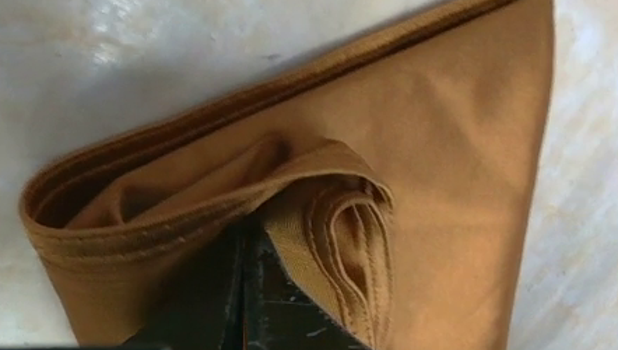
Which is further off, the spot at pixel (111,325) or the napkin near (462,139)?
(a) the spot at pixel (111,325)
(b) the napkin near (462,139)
b
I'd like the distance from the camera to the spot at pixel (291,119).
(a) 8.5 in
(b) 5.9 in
b
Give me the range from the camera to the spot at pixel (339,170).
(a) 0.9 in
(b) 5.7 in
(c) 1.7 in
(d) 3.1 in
b
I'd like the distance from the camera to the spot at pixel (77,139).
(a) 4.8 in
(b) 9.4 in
a
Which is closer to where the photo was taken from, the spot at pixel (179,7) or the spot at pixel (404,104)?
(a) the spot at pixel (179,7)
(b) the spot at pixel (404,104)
a
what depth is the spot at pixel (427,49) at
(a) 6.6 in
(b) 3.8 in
a
